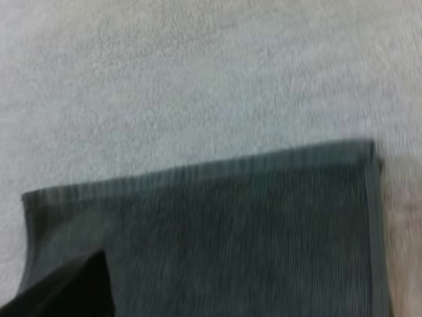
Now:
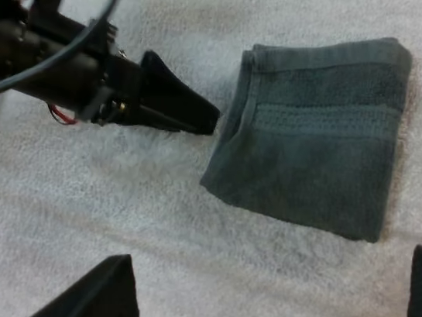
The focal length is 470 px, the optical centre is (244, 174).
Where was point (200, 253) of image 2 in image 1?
out of view
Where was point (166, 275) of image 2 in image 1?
out of view
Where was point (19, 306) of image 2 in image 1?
out of view
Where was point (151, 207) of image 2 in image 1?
out of view
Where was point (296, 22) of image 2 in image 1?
[204, 137]
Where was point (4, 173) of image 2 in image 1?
out of view
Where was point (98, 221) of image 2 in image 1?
out of view
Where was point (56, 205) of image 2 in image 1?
out of view
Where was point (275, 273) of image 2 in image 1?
out of view
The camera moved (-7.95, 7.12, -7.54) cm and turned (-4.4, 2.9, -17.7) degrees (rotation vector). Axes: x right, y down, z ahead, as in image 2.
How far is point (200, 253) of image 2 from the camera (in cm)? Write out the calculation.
Match in image 1: out of view, so can't triangulate
Estimated depth: about 38.9 cm
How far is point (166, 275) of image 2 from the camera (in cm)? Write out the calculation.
Match in image 1: out of view, so can't triangulate
Estimated depth: about 39.3 cm
